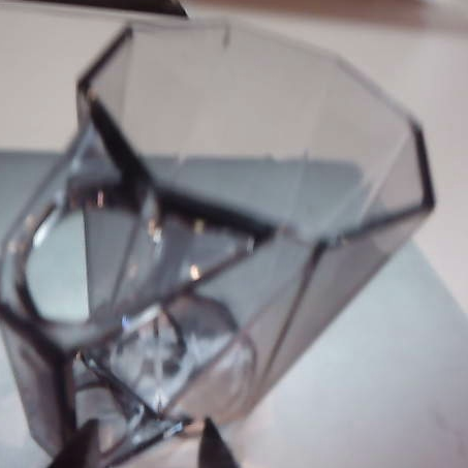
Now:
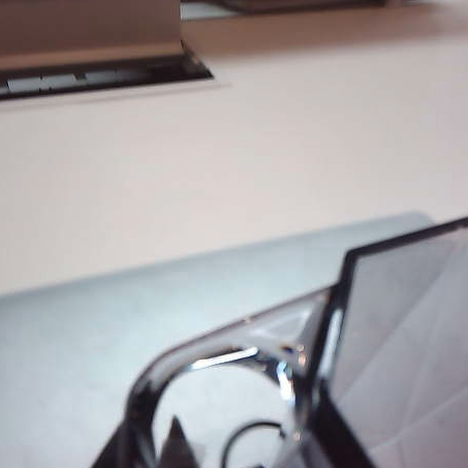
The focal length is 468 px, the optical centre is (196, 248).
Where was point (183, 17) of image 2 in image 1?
out of view
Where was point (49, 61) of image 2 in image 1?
out of view
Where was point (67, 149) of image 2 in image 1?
[18, 48]
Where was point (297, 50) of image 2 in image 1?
[278, 11]
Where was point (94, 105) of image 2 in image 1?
[58, 17]
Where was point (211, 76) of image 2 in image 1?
[184, 15]
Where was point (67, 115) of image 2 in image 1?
[28, 19]
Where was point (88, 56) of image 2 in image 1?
out of view
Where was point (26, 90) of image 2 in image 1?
out of view
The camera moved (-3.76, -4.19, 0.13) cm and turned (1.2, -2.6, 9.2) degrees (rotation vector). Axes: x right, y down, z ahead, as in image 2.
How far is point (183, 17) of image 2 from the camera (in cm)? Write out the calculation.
Match in image 1: out of view, so can't triangulate
Estimated depth ≈ 54.4 cm
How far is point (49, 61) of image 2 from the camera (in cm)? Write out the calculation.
Match in image 1: out of view, so can't triangulate
Estimated depth ≈ 44.9 cm
